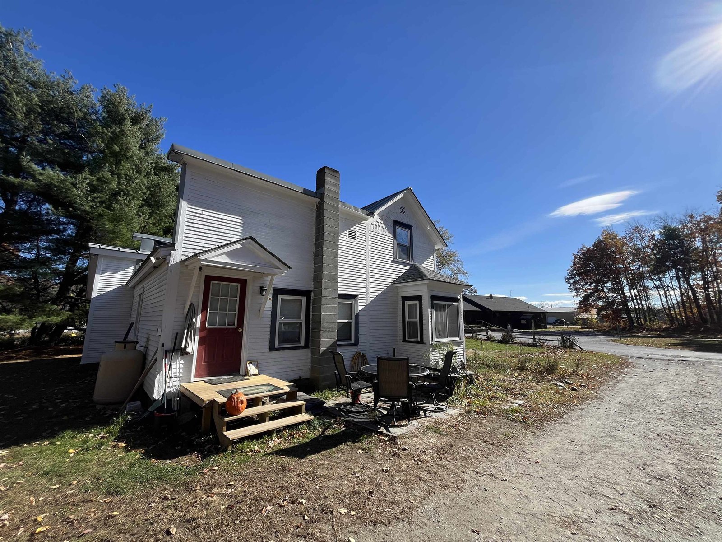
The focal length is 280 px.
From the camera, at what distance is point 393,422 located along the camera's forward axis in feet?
18.7

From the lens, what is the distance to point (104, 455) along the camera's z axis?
14.7 ft

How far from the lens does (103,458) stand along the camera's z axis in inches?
172

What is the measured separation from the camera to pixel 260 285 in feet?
25.3

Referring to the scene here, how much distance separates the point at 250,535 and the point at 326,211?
7815 mm

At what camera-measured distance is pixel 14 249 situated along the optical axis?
16.8m

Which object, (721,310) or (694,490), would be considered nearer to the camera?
(694,490)

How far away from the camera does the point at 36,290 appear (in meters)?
16.9

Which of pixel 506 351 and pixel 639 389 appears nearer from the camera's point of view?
pixel 639 389

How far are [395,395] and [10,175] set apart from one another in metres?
24.5

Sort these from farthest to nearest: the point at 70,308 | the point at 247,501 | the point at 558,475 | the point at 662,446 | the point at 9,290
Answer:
1. the point at 70,308
2. the point at 9,290
3. the point at 662,446
4. the point at 558,475
5. the point at 247,501

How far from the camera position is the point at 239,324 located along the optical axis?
7324 mm

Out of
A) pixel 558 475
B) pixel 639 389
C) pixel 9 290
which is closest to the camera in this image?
pixel 558 475

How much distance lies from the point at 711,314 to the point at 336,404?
47483 millimetres

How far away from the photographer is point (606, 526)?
289 centimetres

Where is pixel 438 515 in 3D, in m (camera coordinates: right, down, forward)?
(0.86, 2.69, 3.07)

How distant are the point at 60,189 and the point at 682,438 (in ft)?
85.6

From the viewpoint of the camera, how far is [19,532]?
9.18ft

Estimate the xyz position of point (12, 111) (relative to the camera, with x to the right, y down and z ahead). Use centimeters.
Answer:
(-1993, -913, 1596)

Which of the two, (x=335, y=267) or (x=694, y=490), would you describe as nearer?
(x=694, y=490)

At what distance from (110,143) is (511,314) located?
50.1 metres

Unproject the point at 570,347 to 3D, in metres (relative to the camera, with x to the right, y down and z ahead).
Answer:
(14.03, 5.13, 18.70)

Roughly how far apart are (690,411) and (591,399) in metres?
1.86
